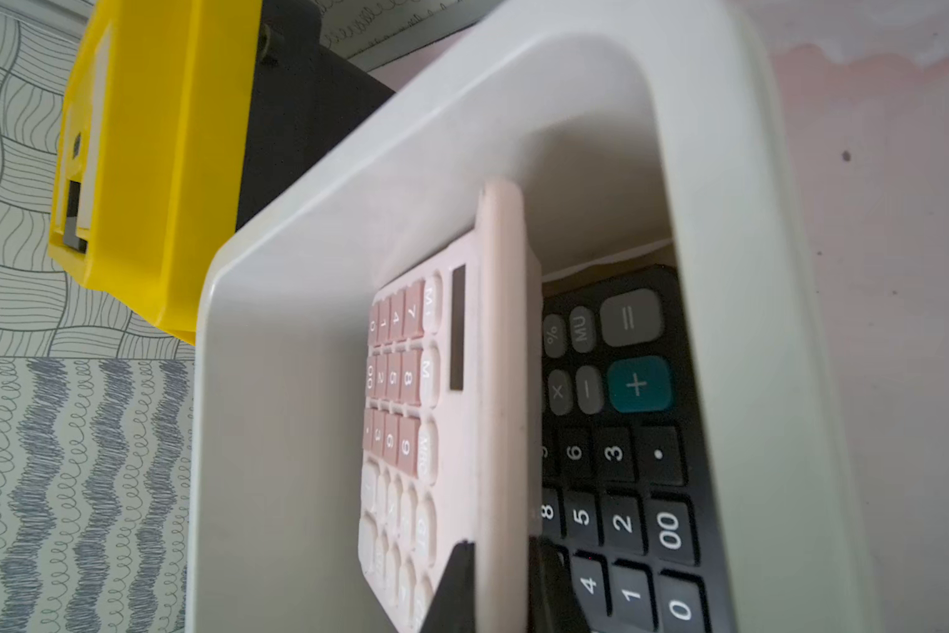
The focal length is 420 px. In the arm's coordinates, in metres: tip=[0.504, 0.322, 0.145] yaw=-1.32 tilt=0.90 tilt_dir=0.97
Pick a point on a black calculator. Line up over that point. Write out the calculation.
Black calculator: at (619, 476)
Going straight down, the gripper lands at: (626, 506)
Offset right in the image ≈ -0.002 m
Offset up in the image ≈ 0.009 m
Image right, in the arm's axes = (cos(yaw), sin(yaw)) = (cos(-1.32), sin(-1.32)) = (0.248, -0.969)
Image up, in the arm's axes = (-sin(yaw), cos(yaw)) = (0.969, 0.248)
Move = offset right × image right + offset up × image up = -0.002 × (0.248, -0.969) + 0.009 × (0.969, 0.248) = (0.008, 0.004) m
New position = tip + move = (0.504, 0.322) + (0.008, 0.004) = (0.512, 0.326) m
Distance to move = √(0.008² + 0.004²) = 0.009 m
Lined up already (within 0.02 m)? 0.009 < 0.02, so yes
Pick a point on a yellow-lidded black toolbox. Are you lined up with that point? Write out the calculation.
Yellow-lidded black toolbox: at (164, 151)
Going straight down, the gripper lands at: (626, 506)
Offset right in the image ≈ -0.163 m
Offset up in the image ≈ 0.136 m
Image right, in the arm's axes = (cos(yaw), sin(yaw)) = (cos(-1.32), sin(-1.32)) = (0.248, -0.969)
Image up, in the arm's axes = (-sin(yaw), cos(yaw)) = (0.969, 0.248)
Move = offset right × image right + offset up × image up = -0.163 × (0.248, -0.969) + 0.136 × (0.969, 0.248) = (0.091, 0.192) m
New position = tip + move = (0.504, 0.322) + (0.091, 0.192) = (0.595, 0.514) m
Distance to move = √(0.091² + 0.192²) = 0.212 m
Lined up (within 0.02 m)? 0.212 ≥ 0.02, so no
